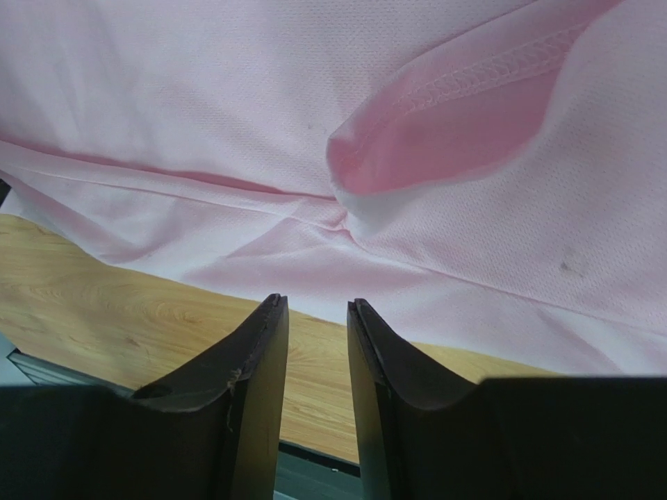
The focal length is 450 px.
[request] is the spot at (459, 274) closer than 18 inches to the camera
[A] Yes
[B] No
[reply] [A]
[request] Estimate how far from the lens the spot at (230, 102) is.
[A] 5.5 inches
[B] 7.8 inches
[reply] [B]
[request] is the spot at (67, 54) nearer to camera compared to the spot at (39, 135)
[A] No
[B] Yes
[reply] [B]
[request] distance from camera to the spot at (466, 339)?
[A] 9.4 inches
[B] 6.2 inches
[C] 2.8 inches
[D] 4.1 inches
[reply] [A]
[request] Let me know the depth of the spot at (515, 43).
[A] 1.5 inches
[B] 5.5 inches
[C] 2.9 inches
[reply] [B]
